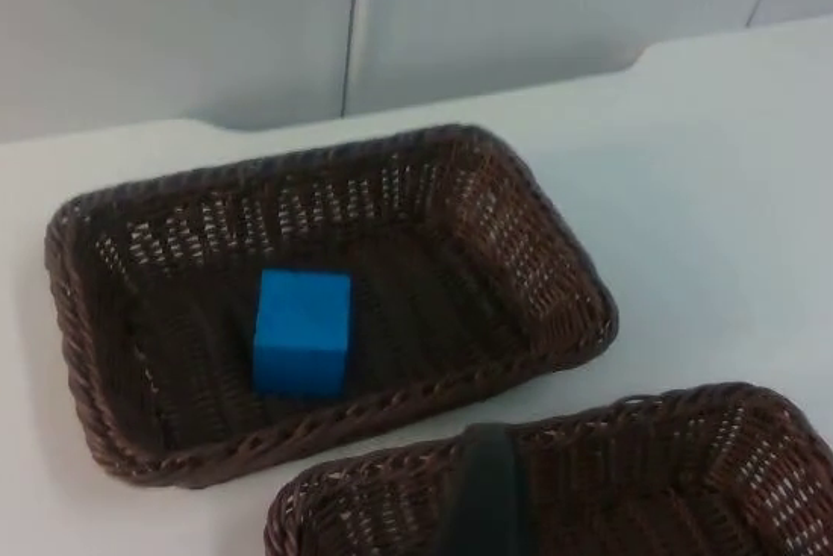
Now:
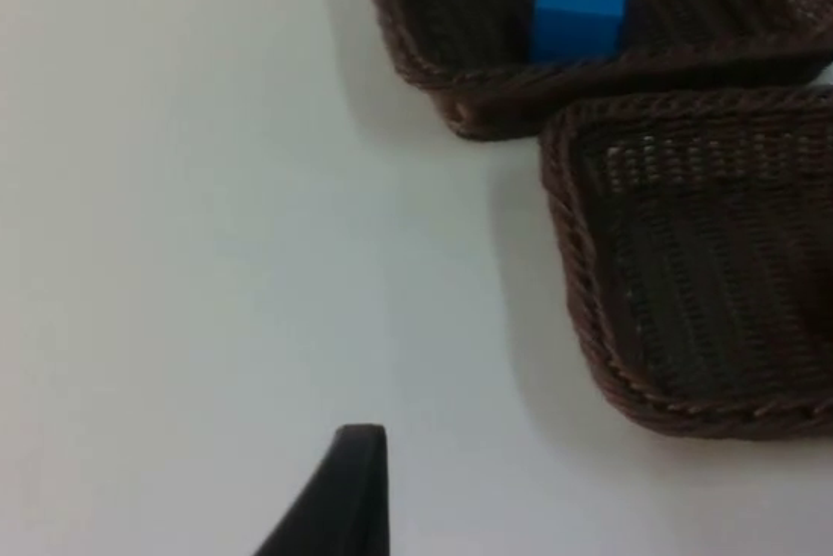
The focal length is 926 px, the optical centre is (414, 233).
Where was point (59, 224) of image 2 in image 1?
out of view
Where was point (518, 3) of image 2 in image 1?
[240, 297]
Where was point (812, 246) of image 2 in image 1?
out of view
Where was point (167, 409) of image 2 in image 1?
out of view
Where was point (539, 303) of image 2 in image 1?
out of view
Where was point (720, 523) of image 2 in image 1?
out of view
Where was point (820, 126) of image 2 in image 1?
[551, 462]
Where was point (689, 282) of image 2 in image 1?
out of view
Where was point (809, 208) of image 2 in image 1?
[548, 539]
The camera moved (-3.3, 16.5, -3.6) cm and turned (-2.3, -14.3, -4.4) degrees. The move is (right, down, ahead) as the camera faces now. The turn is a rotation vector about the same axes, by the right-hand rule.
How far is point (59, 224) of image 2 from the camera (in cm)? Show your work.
Match in image 1: out of view, so can't triangulate
Depth by eye ≈ 51.3 cm
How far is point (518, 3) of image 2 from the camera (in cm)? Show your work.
Match in image 1: (240, 297)
Lens distortion: small
Without the rotation = (240, 297) rotated by (2.3, 14.3, 4.4) degrees = (470, 254)
Parallax in y = 254 - 3 = 251 px
Pixels from centre = 254 - 233 = 21 px
Depth = (focal length * move down - pixels from centre * move ahead) / parallax = (926 * 16.5 - 21 * (-3.6)) / 251 = (15279 - (-75.6)) / 251 = 15354.6 / 251 = 61.2 cm
